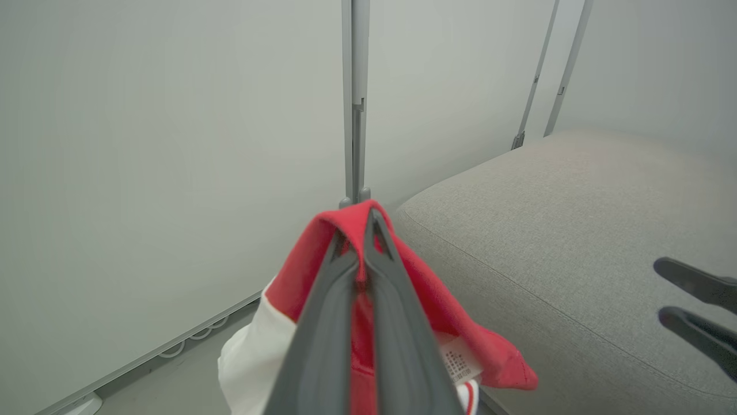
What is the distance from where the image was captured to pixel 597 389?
1.035 feet

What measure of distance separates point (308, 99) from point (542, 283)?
53.1 cm

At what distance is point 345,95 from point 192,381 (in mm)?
711

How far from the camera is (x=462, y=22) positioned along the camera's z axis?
2.684ft

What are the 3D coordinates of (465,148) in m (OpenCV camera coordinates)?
(0.403, -0.208, 1.146)

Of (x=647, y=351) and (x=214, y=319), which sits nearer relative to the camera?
(x=647, y=351)

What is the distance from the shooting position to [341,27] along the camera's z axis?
0.578 m

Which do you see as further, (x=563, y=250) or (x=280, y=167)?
(x=280, y=167)

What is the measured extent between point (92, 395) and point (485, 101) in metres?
1.401

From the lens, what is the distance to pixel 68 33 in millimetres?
327

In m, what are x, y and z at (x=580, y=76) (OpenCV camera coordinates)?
(0.920, -0.531, 1.178)

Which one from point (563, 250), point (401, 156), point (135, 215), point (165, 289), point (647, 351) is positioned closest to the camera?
point (647, 351)

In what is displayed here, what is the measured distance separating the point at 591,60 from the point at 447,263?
1.236 meters

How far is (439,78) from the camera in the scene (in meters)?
0.856

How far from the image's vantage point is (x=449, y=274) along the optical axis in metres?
0.463

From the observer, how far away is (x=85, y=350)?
1.555ft

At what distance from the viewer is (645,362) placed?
0.293 m

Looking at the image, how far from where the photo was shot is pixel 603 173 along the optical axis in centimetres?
62.9

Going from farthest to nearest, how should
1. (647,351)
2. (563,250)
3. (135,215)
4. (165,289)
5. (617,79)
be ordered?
(617,79) → (165,289) → (135,215) → (563,250) → (647,351)

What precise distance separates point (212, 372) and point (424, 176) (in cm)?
82.9

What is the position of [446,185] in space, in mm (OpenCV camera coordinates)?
(178, -30, 627)

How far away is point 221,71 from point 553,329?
2.043 ft

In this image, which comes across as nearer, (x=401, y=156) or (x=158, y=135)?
(x=158, y=135)
